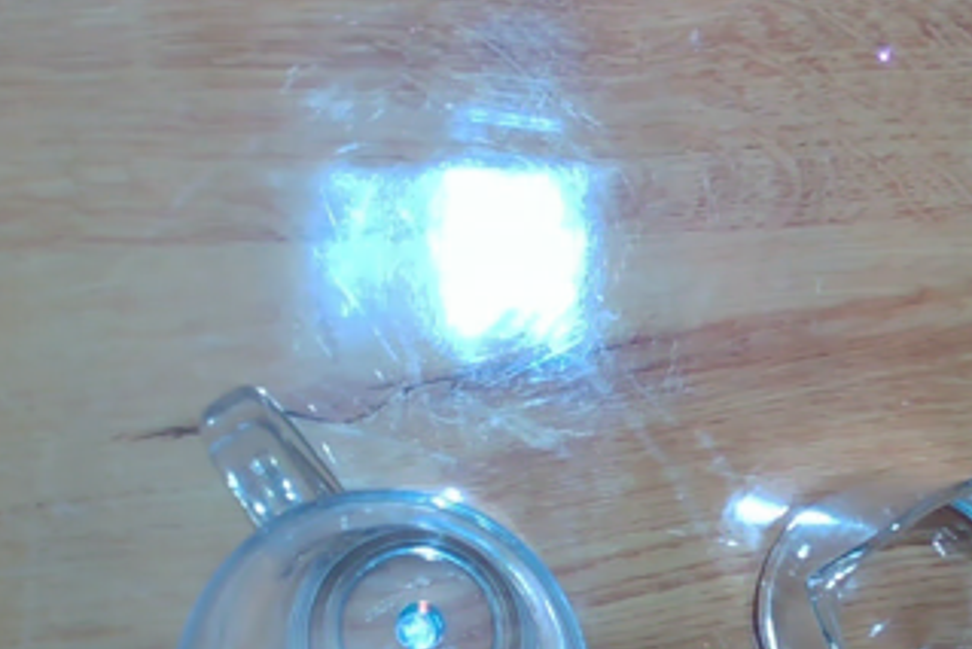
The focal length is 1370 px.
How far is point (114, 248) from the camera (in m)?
0.426
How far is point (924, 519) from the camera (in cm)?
42.7
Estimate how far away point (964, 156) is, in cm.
42.3
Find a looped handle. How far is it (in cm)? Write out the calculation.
Location: (275, 473)
Endpoints: (218, 399), (297, 504)
Apparent size = sqrt((297 - 218)^2 + (504 - 399)^2) = 131 px
Physical size: about 4.1 cm
Distance = focal length * physical size / apparent size = 1370 * 4.1 / 131 = 42.9 cm
